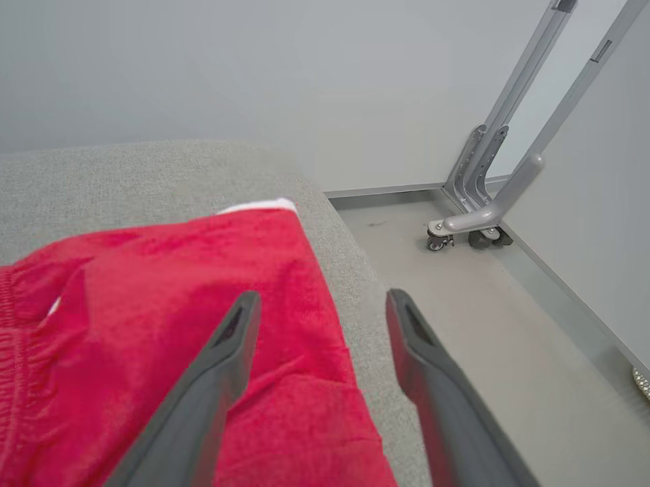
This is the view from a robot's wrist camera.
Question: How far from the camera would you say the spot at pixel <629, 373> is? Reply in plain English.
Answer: Close to 71.1 centimeters.

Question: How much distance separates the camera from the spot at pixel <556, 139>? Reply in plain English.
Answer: That's 65.5 centimeters.

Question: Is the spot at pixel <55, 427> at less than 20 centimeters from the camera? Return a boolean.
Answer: true

